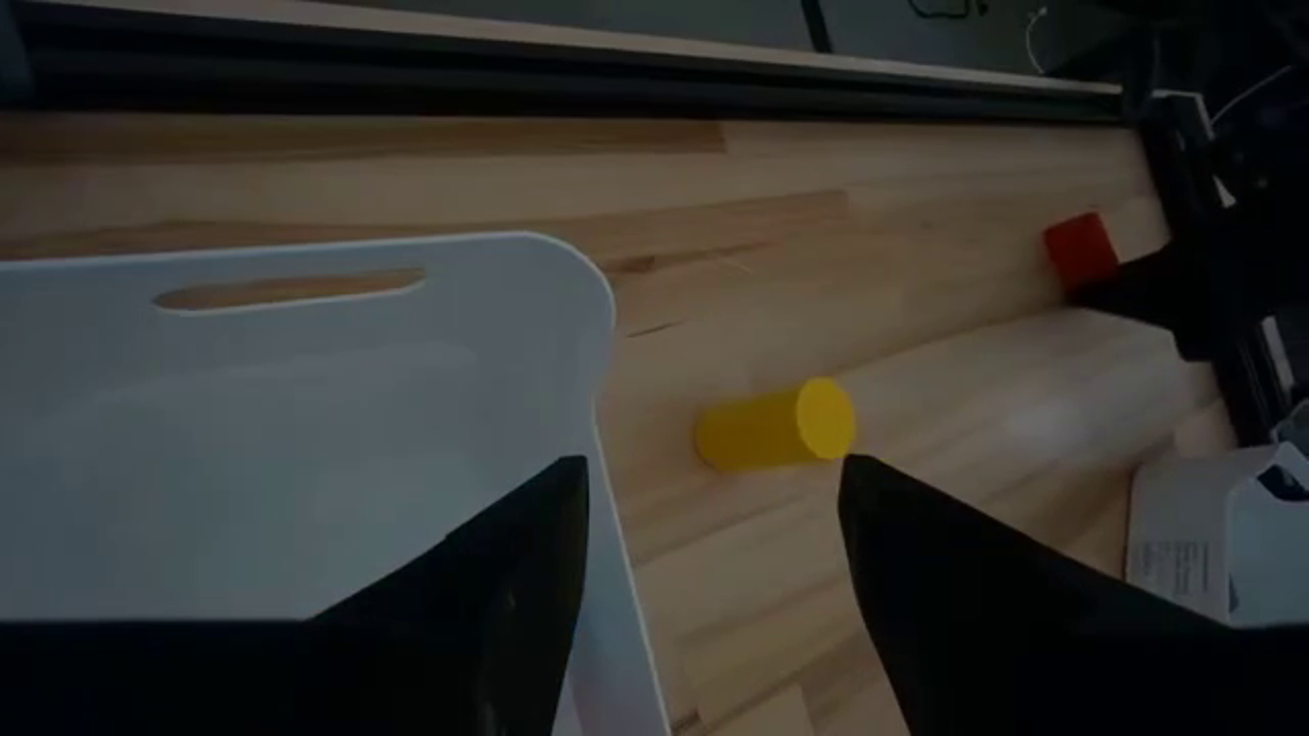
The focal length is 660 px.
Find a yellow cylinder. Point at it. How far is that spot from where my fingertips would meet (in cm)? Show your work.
Where the fingertips would meet: at (720, 490), depth ≈ 11.0 cm
Yellow cylinder: at (774, 426), depth ≈ 23.8 cm
Forward = object depth − fingertip depth = 23.8 − 11.0 = 12.8 cm
Right of the fingertips ≈ 3.1 cm
Down from the fingertips ≈ 0.0 cm
Distance = √(forward² + right² + down²) = √(12.8² + 3.1² + 0.0²) = 13.2 cm
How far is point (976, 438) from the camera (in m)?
0.38
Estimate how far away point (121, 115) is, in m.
0.19
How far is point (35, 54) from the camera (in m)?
0.17
